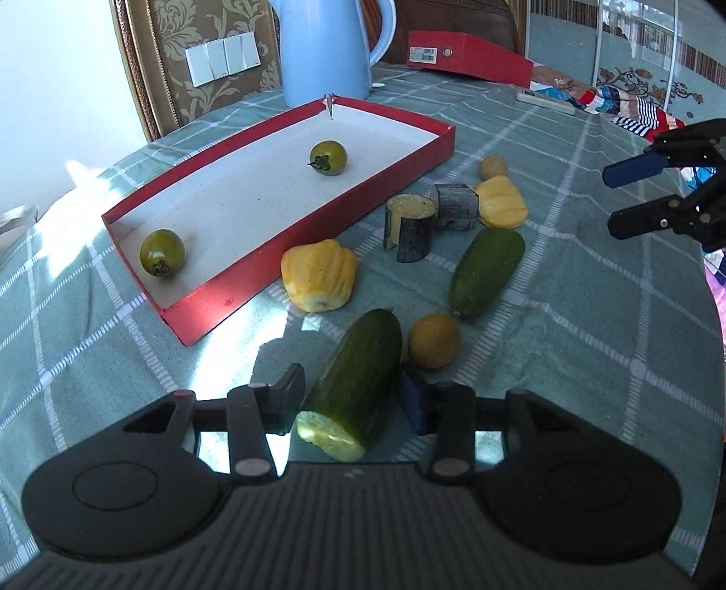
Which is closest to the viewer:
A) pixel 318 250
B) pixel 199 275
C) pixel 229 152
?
pixel 318 250

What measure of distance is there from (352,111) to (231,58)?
417 mm

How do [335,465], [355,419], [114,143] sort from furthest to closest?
1. [114,143]
2. [355,419]
3. [335,465]

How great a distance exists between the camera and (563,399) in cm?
14.5

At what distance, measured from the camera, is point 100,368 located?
0.17 metres

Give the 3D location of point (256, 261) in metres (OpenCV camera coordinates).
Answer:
(-0.056, -0.016, 0.193)

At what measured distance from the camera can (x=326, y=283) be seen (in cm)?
19.3

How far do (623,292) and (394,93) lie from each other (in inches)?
20.09

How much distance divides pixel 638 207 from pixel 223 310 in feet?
0.85

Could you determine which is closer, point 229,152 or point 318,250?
point 318,250

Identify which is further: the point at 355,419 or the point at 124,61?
the point at 124,61

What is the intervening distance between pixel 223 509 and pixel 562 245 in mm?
272

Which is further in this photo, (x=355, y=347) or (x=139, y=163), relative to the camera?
(x=139, y=163)

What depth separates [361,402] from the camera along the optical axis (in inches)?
5.14

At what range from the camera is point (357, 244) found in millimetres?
241

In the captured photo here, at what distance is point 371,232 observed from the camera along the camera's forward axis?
0.25 m

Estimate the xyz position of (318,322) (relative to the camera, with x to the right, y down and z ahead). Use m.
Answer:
(-0.020, 0.020, 0.196)

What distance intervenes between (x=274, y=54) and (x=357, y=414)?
82.2 cm

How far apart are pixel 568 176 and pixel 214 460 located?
0.41m

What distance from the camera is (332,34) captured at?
413 millimetres

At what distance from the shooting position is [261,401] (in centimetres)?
9.8

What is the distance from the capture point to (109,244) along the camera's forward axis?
0.27 metres

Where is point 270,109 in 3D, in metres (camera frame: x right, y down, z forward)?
(-0.139, -0.301, 0.502)
